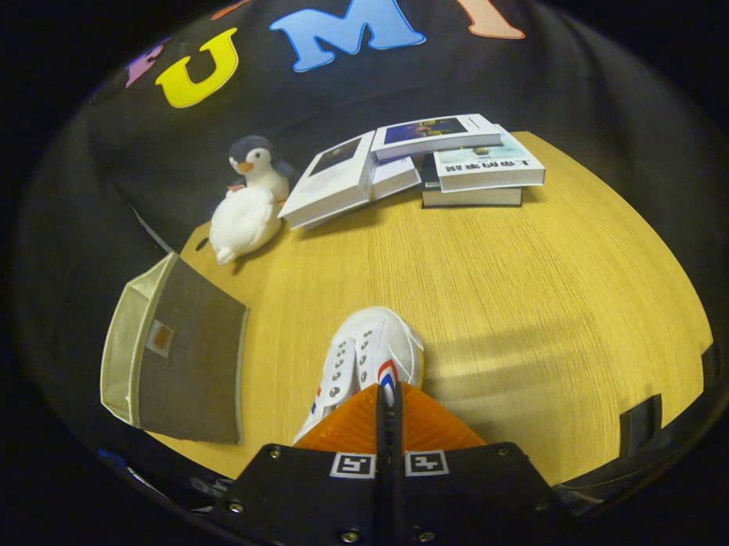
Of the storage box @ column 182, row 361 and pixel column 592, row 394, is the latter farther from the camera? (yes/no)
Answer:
No
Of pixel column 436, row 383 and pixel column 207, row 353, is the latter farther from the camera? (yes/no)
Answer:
Yes
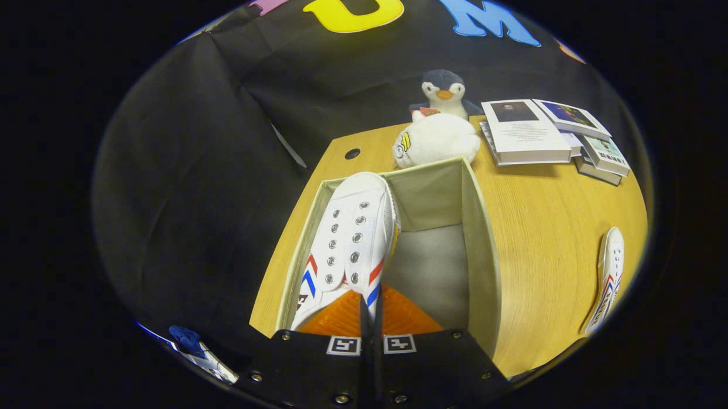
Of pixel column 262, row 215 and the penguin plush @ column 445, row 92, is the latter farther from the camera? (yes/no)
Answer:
No
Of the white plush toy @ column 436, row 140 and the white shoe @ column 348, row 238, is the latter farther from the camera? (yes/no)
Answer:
No
